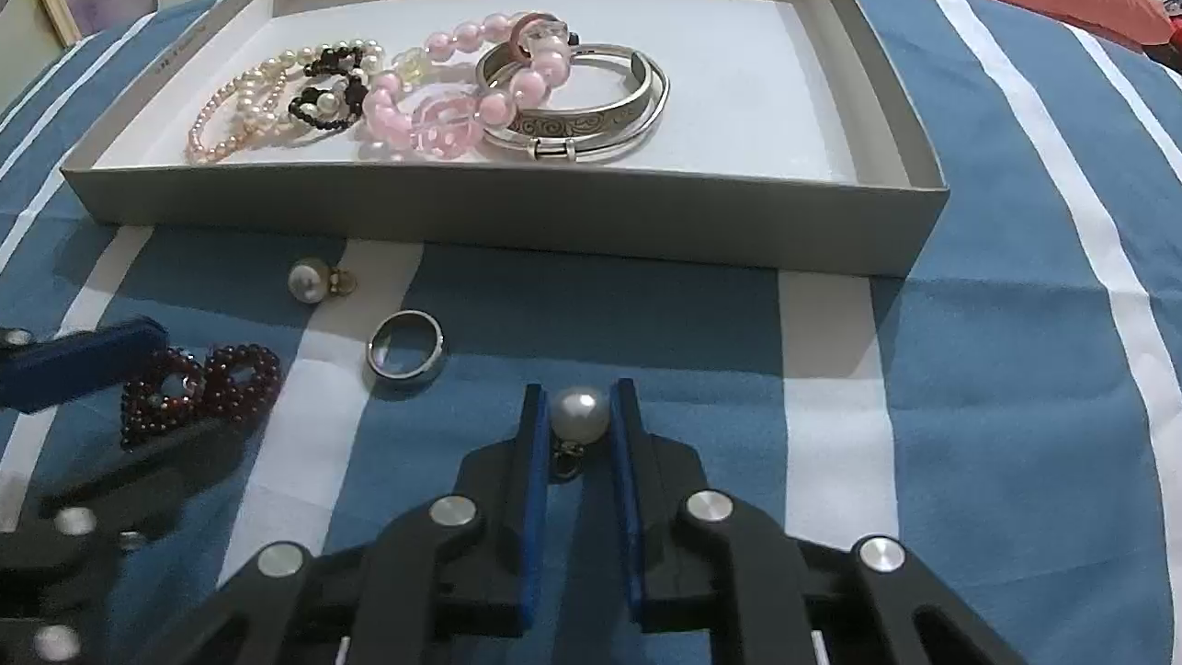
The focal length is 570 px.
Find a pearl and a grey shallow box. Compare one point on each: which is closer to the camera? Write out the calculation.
Pearl: pixel (579, 409), depth ≈ 11.8 cm
Grey shallow box: pixel (789, 152), depth ≈ 18.1 cm
Comparison: 11.8 < 18.1
Answer: pearl
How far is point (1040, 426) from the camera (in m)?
0.111
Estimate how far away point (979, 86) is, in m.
0.209
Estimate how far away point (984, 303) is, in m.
0.137
